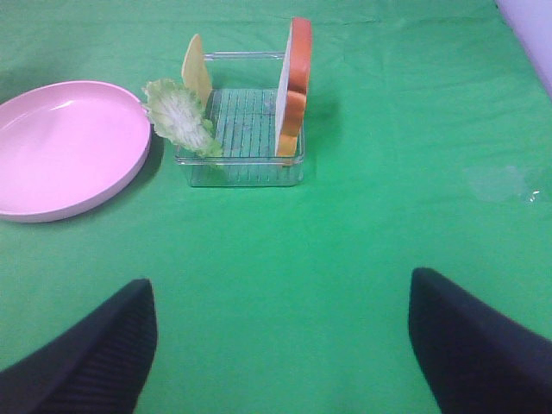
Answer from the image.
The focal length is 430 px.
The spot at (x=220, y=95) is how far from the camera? ~56.4 centimetres
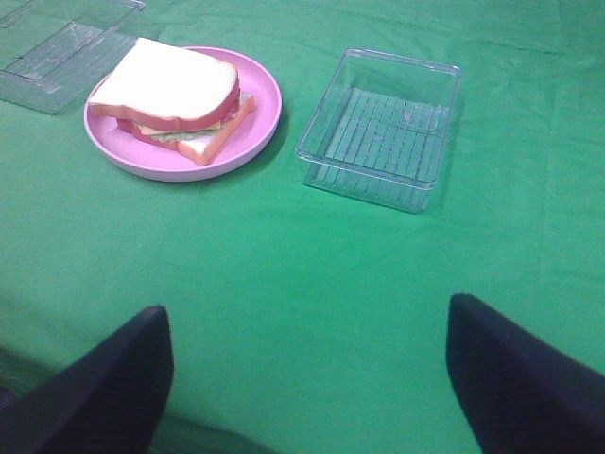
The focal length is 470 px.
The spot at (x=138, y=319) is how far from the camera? ~10.7 centimetres
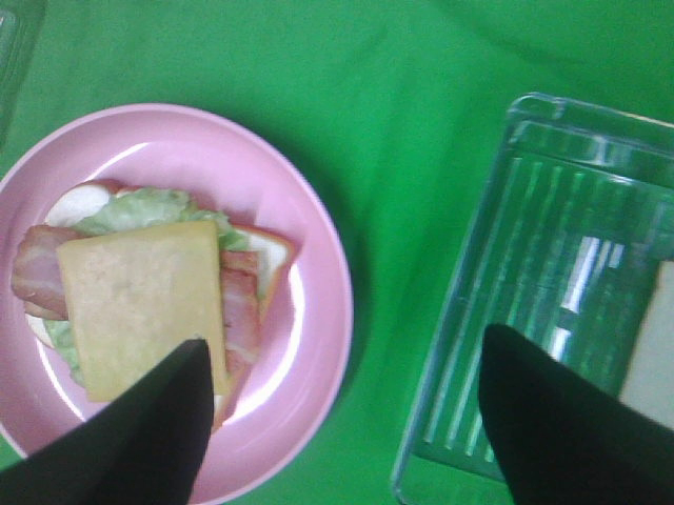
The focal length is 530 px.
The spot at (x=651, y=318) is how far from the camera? ~26.2 centimetres
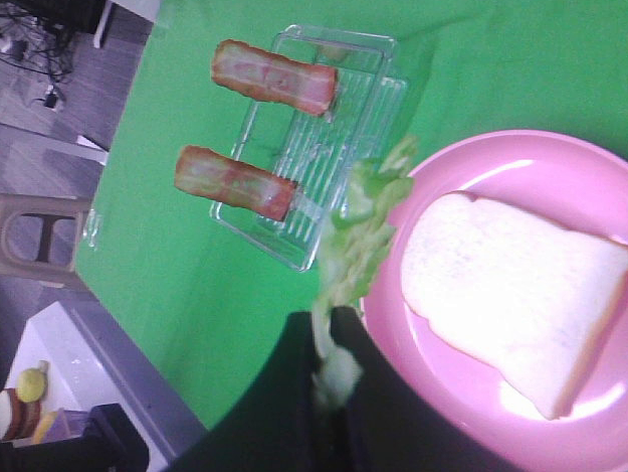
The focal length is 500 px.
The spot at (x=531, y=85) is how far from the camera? ~35.5 centimetres
